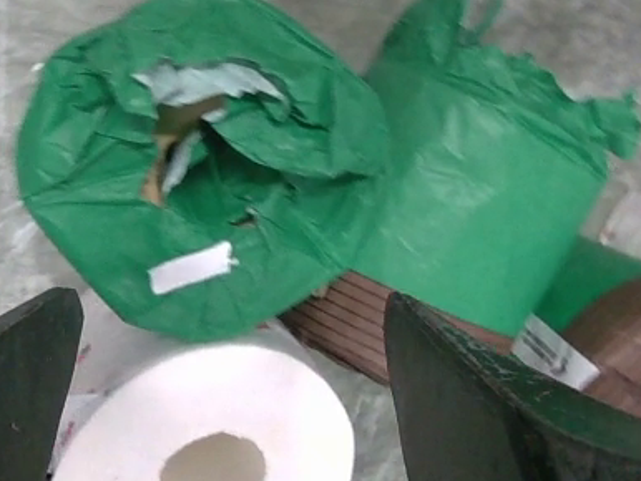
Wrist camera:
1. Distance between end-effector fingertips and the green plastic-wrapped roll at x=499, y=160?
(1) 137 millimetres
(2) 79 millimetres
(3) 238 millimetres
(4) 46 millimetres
1
